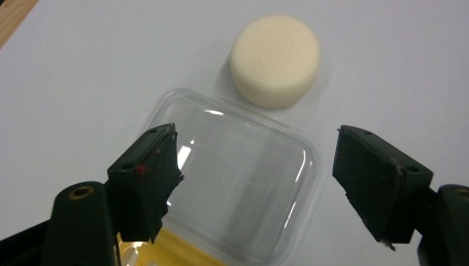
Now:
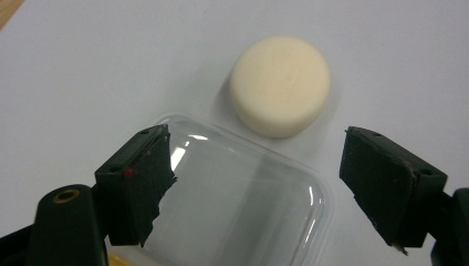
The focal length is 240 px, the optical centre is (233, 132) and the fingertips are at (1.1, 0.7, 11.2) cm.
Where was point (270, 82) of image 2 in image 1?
[266, 54]
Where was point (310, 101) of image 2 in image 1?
[301, 70]
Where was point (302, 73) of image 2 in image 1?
[294, 46]
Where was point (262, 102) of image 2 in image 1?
[258, 71]
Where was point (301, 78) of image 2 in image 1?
[293, 50]
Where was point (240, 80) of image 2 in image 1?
[239, 55]
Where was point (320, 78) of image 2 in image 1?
[310, 50]
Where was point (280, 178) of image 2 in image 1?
[275, 144]
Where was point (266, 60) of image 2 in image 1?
[262, 35]
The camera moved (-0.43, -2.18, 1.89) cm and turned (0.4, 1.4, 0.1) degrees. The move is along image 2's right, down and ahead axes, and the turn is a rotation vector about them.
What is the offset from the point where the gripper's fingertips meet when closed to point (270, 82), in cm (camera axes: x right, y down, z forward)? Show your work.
In image 1: (266, 54)
Lens distortion: small
With the camera's turn undone = (266, 54) rotated by (-0.4, -1.4, -0.1) degrees = (260, 56)
Shift in y = 56 - 82 = -26 px
Pixels from centre = 56 - 132 = -76 px
Depth = (focal length * move down - pixels from centre * move ahead) / shift = (240 * (-2.18) - (-76) * 1.89) / (-26) = (-523.2 - (-143.64)) / (-26) = -379.56 / (-26) = 14.6 cm
Right of the camera = (x - centre x) * depth / focal length = (270 - 233) * 14.6 / 240 = 2.3 cm
Down from the camera = (y - centre y) * depth / focal length = (82 - 132) * 14.6 / 240 = -3.0 cm
From the fingertips = (right, down, depth) - fingertips = (2.3, -3.0, 14.6) - (1.1, 0.7, 11.2) = (1.2, -3.7, 3.4) cm
If I closed now, would that point be between the fingertips? no
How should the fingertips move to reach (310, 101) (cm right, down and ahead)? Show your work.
In image 1: (301, 70)
Lens distortion: small
With the camera's turn undone = (301, 70) rotated by (-0.4, -1.4, -0.1) degrees = (294, 72)
Shift in y = 72 - 101 = -29 px
Pixels from centre = 72 - 132 = -60 px
Depth = (focal length * move down - pixels from centre * move ahead) / shift = (240 * (-2.18) - (-60) * 1.89) / (-29) = (-523.2 - (-113.4)) / (-29) = -409.8 / (-29) = 14.1 cm
Right of the camera = (x - centre x) * depth / focal length = (310 - 233) * 14.1 / 240 = 4.5 cm
Down from the camera = (y - centre y) * depth / focal length = (101 - 132) * 14.1 / 240 = -1.8 cm
From the fingertips = (right, down, depth) - fingertips = (4.5, -1.8, 14.1) - (1.1, 0.7, 11.2) = (3.4, -2.5, 2.9) cm
If I closed now, would that point be between the fingertips? no
